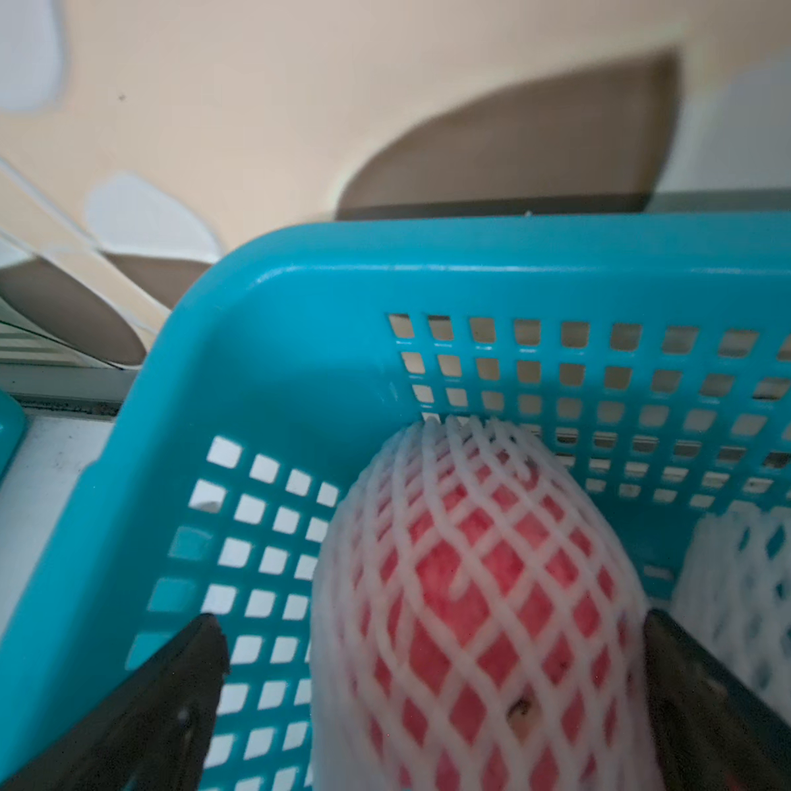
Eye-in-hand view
I need the offset from my fingertips to the netted apple at pixel (x=463, y=581) along my own left/right, up/down and forward/back axes. Report lengths in millimetres.
8 millimetres to the right, 16 millimetres up, 1 millimetre forward

